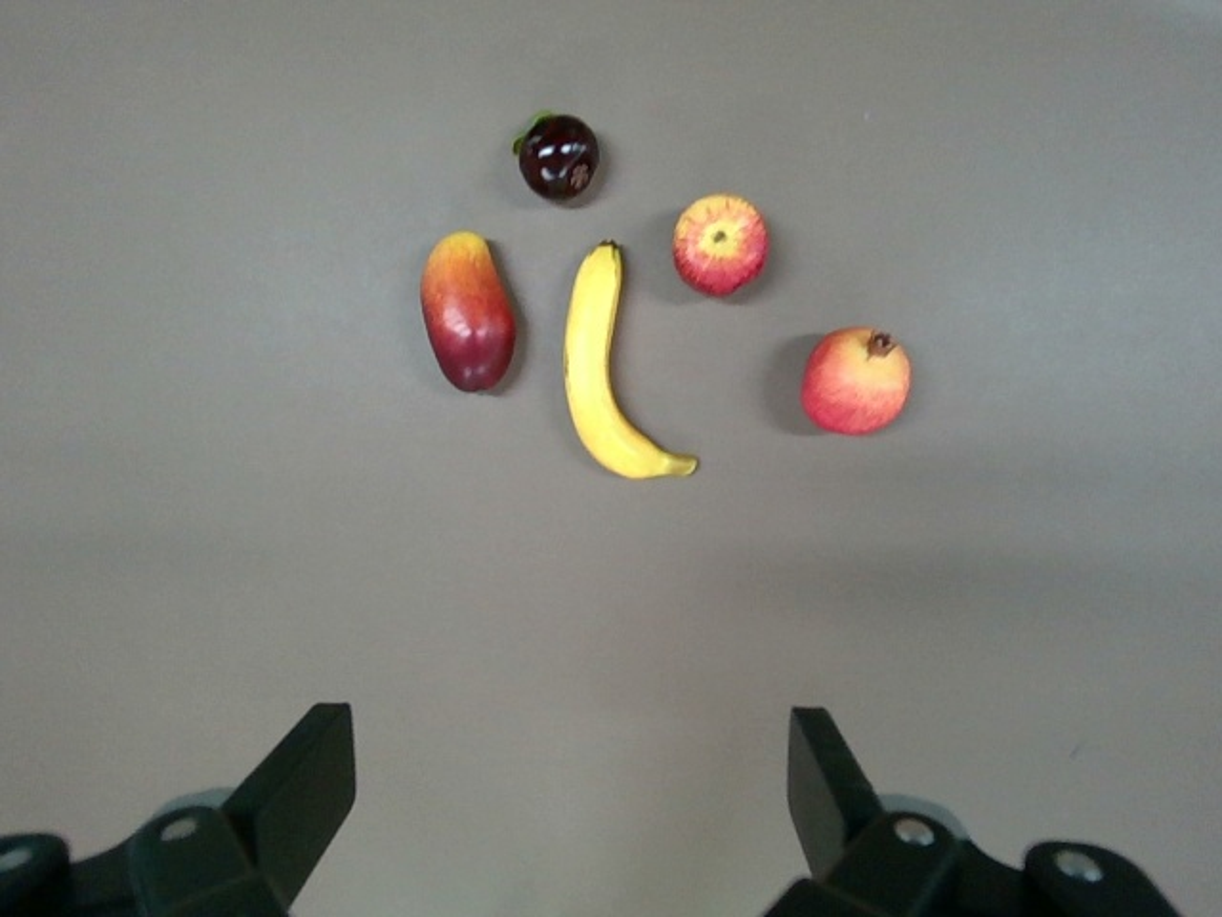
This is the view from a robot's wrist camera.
### To find the apple seen at <860, 373> in the image after spotting the banana seen at <608, 434>, should I look right or left?
Right.

### If you counted objects on each side of the photo's vertical midline, which side's count, right or left, would include the apple seen at <860, 373>?
Right.

